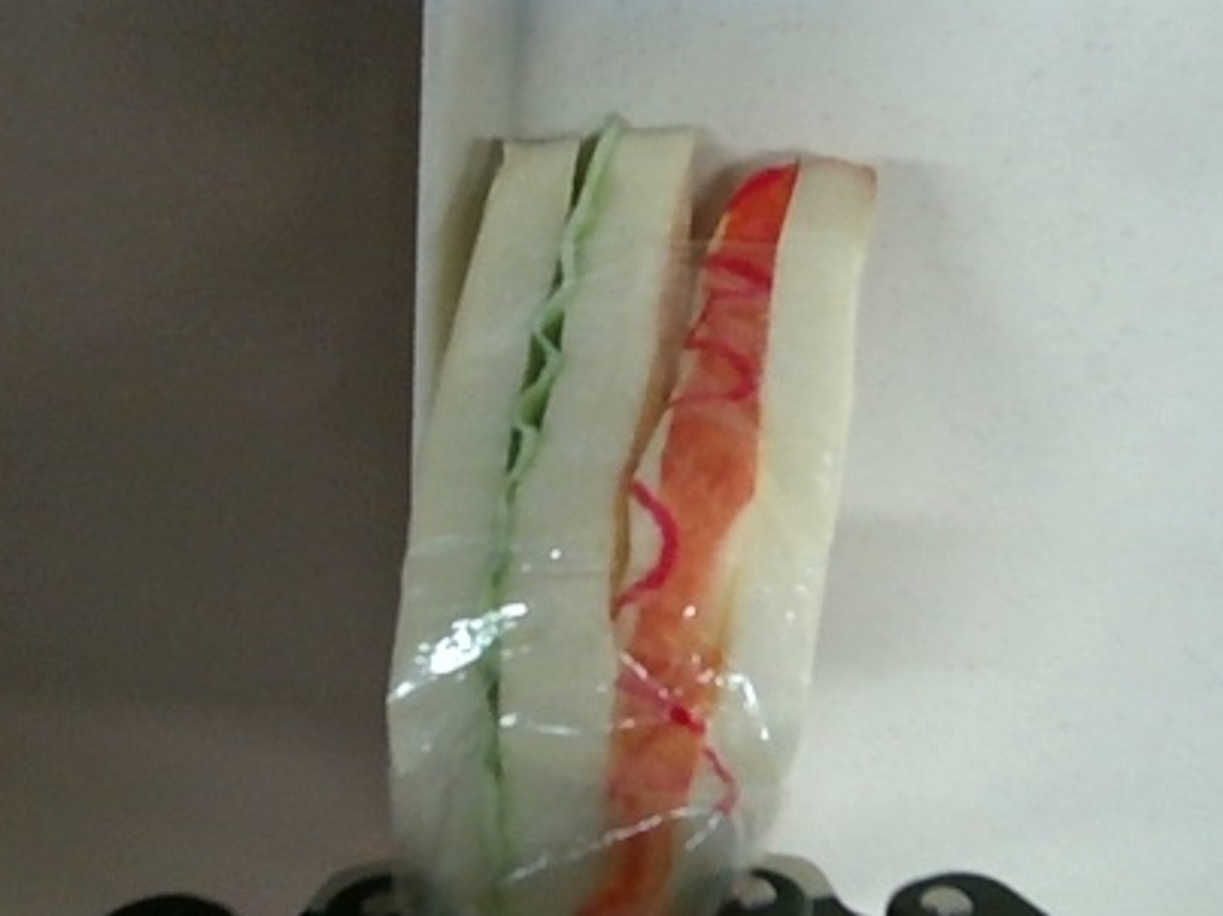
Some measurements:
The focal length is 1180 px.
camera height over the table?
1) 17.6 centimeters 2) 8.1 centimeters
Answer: 1
